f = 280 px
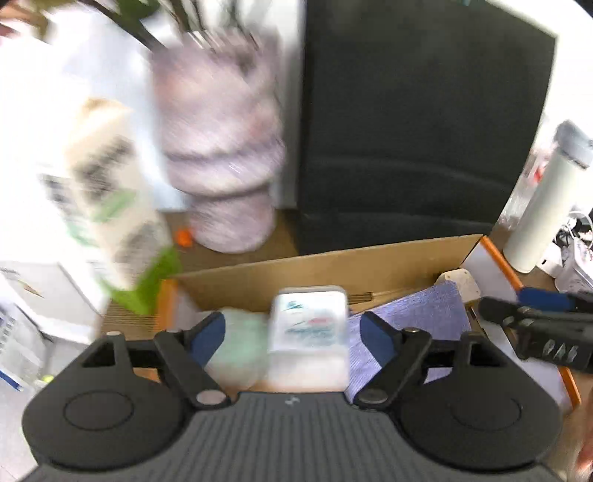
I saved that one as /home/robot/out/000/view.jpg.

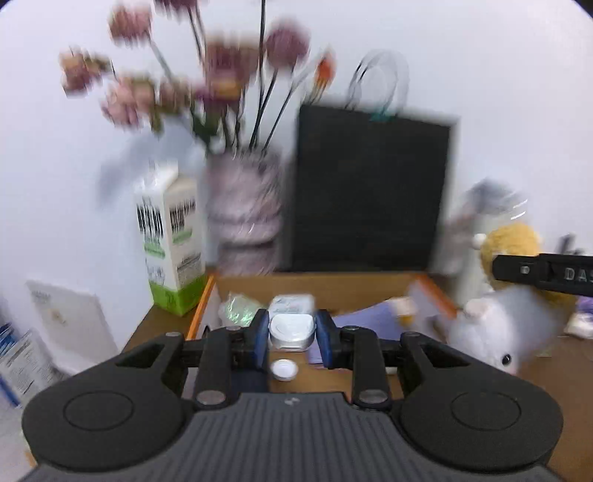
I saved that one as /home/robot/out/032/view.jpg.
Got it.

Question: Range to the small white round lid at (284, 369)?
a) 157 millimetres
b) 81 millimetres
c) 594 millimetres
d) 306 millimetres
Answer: d) 306 millimetres

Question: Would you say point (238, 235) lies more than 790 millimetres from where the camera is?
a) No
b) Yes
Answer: a) No

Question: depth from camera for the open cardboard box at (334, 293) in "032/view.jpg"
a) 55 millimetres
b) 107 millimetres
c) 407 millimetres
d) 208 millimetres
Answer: c) 407 millimetres

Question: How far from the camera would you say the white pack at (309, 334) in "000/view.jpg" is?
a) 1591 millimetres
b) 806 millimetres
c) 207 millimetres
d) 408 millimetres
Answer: c) 207 millimetres

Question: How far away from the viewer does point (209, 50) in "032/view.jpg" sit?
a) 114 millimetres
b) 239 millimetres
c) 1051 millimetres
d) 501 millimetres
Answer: b) 239 millimetres

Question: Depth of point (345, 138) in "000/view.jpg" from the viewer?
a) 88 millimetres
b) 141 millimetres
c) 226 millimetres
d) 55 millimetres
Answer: c) 226 millimetres

